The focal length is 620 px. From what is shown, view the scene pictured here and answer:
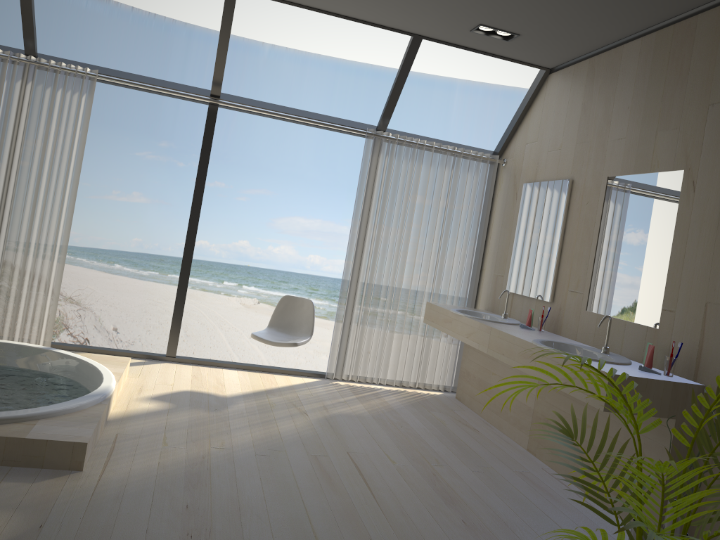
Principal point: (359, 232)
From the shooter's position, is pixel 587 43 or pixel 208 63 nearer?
pixel 587 43

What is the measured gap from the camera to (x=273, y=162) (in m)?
15.2

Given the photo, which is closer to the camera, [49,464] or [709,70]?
[49,464]

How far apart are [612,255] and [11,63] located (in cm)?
431

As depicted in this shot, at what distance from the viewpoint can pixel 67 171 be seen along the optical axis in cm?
458

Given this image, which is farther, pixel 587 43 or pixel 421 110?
pixel 421 110

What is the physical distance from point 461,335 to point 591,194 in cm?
131

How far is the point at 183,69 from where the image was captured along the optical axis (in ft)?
47.9

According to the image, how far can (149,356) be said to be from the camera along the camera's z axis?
15.8 ft

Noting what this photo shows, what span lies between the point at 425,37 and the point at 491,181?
1.41 metres

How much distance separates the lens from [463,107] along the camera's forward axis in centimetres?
1540

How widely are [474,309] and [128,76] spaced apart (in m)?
3.29

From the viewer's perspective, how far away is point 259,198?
15.2 meters

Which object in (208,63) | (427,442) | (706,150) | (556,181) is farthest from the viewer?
(208,63)

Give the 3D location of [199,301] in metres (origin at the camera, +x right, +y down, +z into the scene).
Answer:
(-3.85, 1.66, 14.91)

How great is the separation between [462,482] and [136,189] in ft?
41.4

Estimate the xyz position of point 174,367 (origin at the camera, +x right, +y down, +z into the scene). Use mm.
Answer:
(-1413, 1023, 4727)

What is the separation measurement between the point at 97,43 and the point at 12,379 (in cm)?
1180

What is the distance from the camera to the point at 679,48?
3.53 meters

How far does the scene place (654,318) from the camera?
11.1 ft

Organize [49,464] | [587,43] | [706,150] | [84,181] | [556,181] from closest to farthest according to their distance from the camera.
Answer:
1. [49,464]
2. [706,150]
3. [587,43]
4. [556,181]
5. [84,181]

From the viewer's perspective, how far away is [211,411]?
12.5 feet

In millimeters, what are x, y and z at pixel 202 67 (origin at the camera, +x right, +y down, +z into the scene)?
(-3735, -3900, 14729)
